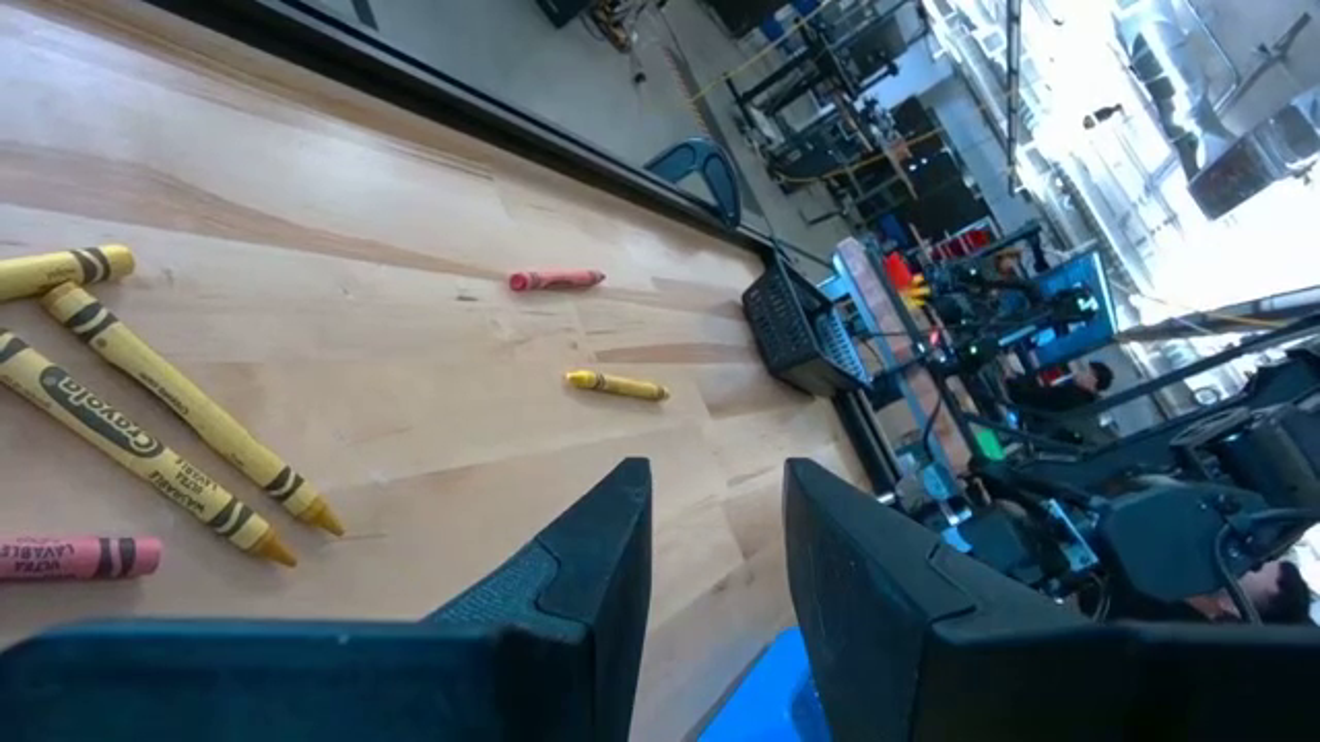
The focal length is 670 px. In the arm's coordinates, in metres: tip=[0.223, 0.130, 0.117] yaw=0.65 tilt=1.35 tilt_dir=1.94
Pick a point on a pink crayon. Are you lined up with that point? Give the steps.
Pink crayon: pixel (38, 557)
Going straight down, the gripper lands at: (273, 713)
Error right in the picture ~ -0.063 m
Error up in the picture ~ 0.008 m
Picture right, in the arm's axes = (cos(yaw), sin(yaw)) = (cos(0.65), sin(0.65)) = (0.796, 0.605)
Picture up, in the arm's axes = (-sin(yaw), cos(yaw)) = (-0.605, 0.796)
Move = error right * picture right + error up * picture up = -0.063 * (0.796, 0.605) + 0.008 * (-0.605, 0.796) = (-0.055, -0.032) m
New position = tip + move = (0.223, 0.130) + (-0.055, -0.032) = (0.168, 0.098) m
Distance to move = sqrt((-0.055)**2 + (-0.032)**2) = 0.064 m
Lined up (within 0.02 m)? 0.064 >= 0.02, so no
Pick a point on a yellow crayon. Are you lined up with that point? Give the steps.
Yellow crayon: pixel (71, 306)
Going straight down, the gripper lands at: (273, 713)
Error right in the picture ~ -0.093 m
Error up in the picture ~ 0.064 m
Picture right, in the arm's axes = (cos(yaw), sin(yaw)) = (cos(0.65), sin(0.65)) = (0.796, 0.605)
Picture up, in the arm's axes = (-sin(yaw), cos(yaw)) = (-0.605, 0.796)
Move = error right * picture right + error up * picture up = -0.093 * (0.796, 0.605) + 0.064 * (-0.605, 0.796) = (-0.113, -0.005) m
New position = tip + move = (0.223, 0.130) + (-0.113, -0.005) = (0.110, 0.125) m
Distance to move = sqrt((-0.113)**2 + (-0.005)**2) = 0.113 m
Lined up (within 0.02 m)? 0.113 >= 0.02, so no
